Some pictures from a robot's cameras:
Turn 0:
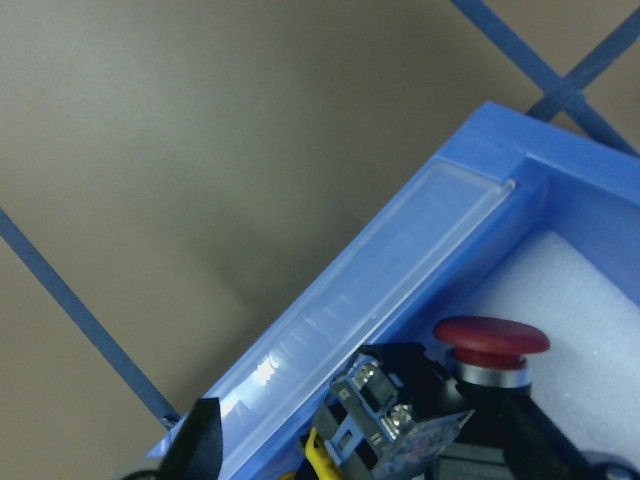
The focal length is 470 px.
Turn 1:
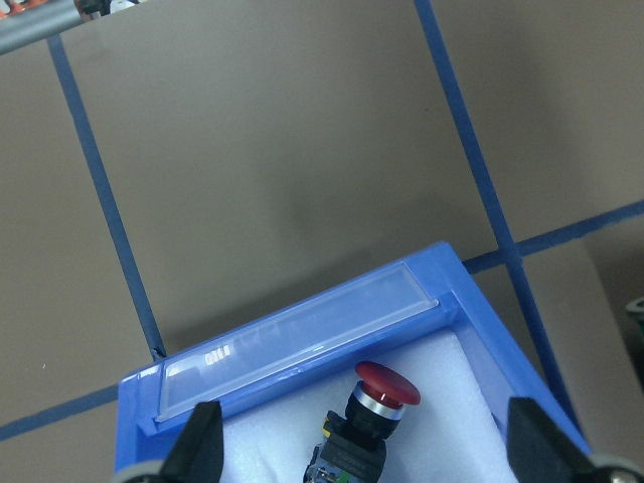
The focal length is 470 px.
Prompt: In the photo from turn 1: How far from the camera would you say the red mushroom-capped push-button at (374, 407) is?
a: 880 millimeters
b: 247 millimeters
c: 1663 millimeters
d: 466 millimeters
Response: b

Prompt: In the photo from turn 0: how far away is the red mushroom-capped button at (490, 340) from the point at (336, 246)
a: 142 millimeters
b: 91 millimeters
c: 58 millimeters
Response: b

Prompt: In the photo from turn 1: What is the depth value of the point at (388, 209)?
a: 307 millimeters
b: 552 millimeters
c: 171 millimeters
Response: a

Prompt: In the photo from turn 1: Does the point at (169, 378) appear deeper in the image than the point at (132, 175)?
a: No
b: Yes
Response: a

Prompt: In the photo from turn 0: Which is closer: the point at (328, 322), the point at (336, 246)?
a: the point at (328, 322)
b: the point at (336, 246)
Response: a

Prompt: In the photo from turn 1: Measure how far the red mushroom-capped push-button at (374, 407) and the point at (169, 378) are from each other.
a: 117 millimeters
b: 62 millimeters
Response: a

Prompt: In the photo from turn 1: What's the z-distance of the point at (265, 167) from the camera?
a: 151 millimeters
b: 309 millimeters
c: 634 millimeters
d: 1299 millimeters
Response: b

